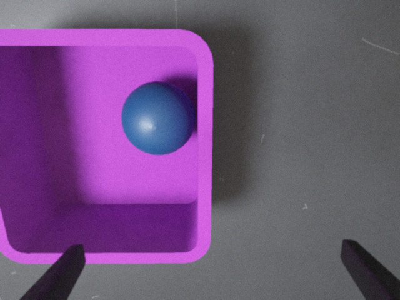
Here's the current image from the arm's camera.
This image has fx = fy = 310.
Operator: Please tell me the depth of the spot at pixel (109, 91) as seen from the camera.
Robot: about 20.8 centimeters
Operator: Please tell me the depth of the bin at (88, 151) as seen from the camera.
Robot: about 22.2 centimeters
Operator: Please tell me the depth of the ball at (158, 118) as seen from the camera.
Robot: about 16.8 centimeters
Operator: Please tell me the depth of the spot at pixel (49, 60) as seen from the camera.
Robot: about 20.1 centimeters
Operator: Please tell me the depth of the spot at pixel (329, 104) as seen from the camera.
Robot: about 21.6 centimeters
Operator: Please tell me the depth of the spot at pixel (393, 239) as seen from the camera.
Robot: about 25.2 centimeters
